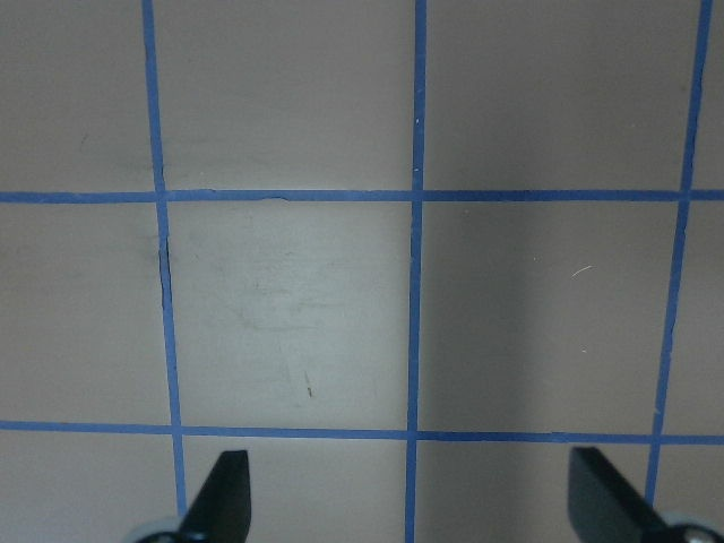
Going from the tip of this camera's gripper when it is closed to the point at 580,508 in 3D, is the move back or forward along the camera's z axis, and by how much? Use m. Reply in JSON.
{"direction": "back", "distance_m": 0.023}

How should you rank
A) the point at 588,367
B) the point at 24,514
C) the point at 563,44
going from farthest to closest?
the point at 24,514, the point at 588,367, the point at 563,44

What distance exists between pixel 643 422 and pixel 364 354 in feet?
0.925

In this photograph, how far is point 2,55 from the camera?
0.474 metres

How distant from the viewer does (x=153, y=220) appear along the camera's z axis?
49.7 centimetres

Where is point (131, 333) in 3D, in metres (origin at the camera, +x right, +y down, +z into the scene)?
(-0.233, 0.062, 0.519)

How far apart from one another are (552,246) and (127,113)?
0.410 m

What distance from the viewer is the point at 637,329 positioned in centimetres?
49.7

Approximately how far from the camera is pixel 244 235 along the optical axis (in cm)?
49.6

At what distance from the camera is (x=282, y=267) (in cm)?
50.0

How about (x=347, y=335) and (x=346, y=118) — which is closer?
(x=346, y=118)

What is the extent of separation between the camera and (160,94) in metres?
0.475

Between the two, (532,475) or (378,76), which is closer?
(378,76)

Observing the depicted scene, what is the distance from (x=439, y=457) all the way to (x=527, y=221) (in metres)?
0.251

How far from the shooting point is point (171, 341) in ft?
1.702

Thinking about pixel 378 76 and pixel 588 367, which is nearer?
pixel 378 76

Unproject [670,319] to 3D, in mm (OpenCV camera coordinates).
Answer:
(286, 46, 493)

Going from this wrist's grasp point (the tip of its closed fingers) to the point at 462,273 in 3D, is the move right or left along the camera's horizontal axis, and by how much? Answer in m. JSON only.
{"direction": "right", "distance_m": 0.078}

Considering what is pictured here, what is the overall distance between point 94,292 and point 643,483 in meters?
0.579

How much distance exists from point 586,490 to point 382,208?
0.372m

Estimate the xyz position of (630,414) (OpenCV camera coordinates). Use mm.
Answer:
(259, 141, 512)

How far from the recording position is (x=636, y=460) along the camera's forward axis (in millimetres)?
521

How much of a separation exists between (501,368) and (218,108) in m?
0.362

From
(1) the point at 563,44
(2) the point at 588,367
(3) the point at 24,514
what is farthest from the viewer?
(3) the point at 24,514

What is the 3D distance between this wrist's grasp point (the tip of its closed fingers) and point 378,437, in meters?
0.384

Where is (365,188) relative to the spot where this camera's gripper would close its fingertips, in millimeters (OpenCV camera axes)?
(-13, -134, 322)

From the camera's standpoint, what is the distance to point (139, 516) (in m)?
0.558
